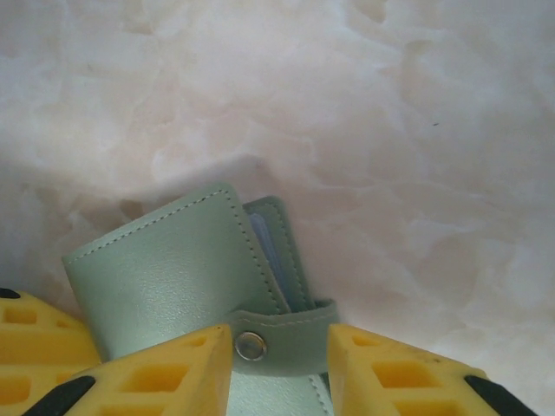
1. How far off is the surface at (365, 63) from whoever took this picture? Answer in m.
roughly 0.122 m
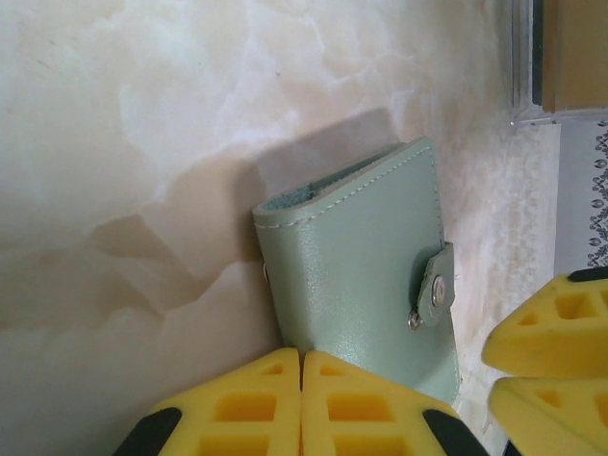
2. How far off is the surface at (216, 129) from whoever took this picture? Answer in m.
roughly 0.078 m
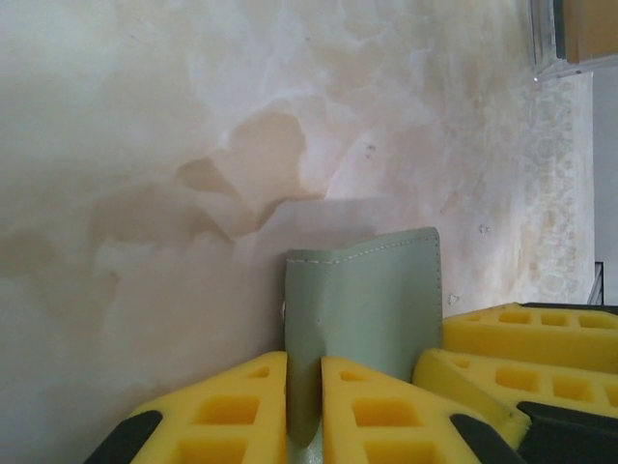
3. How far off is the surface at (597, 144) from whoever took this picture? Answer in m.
roughly 0.548 m
